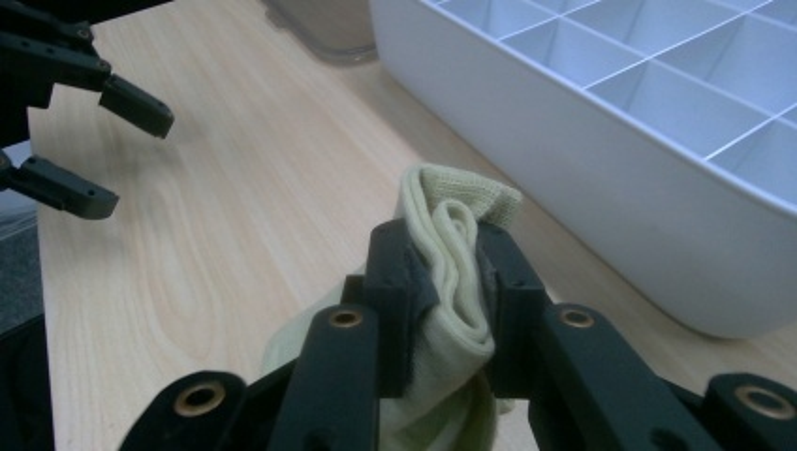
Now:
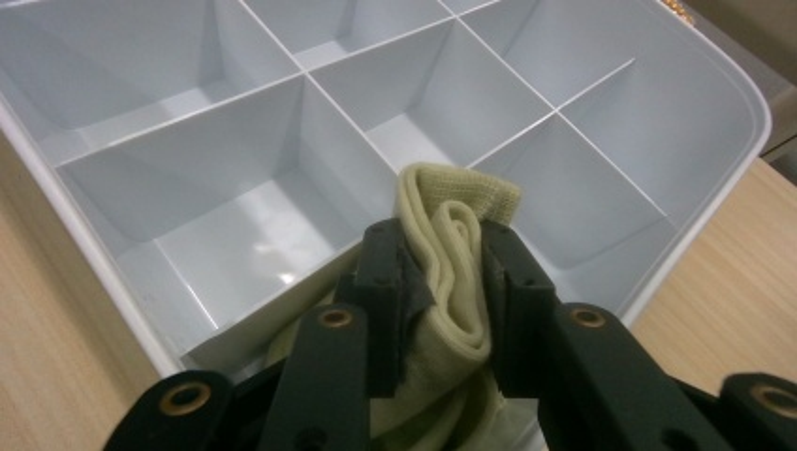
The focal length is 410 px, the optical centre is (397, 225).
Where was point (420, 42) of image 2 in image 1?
[719, 34]
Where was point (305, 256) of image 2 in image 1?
hidden
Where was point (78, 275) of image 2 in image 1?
hidden
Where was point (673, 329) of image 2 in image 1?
out of view
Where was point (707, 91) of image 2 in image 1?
out of view
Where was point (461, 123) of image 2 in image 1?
[754, 98]
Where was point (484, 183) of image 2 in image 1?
moved
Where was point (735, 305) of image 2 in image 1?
out of view
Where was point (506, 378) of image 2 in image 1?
on the gripper
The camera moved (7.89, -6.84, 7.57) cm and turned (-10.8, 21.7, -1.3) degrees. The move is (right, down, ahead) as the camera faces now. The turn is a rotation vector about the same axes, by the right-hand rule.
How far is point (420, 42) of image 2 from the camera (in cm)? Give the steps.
Same point in image 1: (719, 34)
Lens distortion: small
With the camera's turn undone = (719, 34) rotated by (10.8, -21.7, 1.3) degrees = (540, -15)
Parallax in x = 540 − 420 = 120 px
Pixels from centre = 540 − 397 = 143 px
Depth = (focal length × move right − pixels from centre × move ahead) / parallax = (410 × 7.89 − 143 × 7.57) / 120 = (3234.9 − 1082.51) / 120 = 2152.39 / 120 = 17.9 cm
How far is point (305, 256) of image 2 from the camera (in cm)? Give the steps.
Same point in image 1: hidden, so can't triangulate
Estimated depth ≈ 16.8 cm
